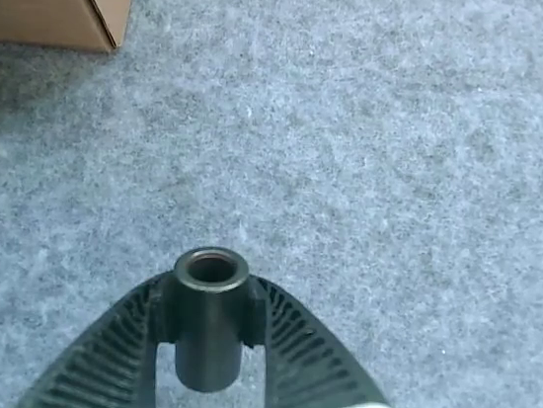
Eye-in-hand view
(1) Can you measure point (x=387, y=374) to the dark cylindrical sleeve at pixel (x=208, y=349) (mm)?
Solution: About 67 mm apart.
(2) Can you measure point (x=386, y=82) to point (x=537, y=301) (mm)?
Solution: About 94 mm apart.
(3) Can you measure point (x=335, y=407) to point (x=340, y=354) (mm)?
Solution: About 15 mm apart.
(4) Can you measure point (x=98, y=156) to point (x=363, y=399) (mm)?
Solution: About 124 mm apart.
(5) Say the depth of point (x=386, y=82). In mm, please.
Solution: Estimated at 171 mm.
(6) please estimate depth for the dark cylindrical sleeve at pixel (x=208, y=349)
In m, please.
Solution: The camera is 0.112 m from the dark cylindrical sleeve at pixel (x=208, y=349).
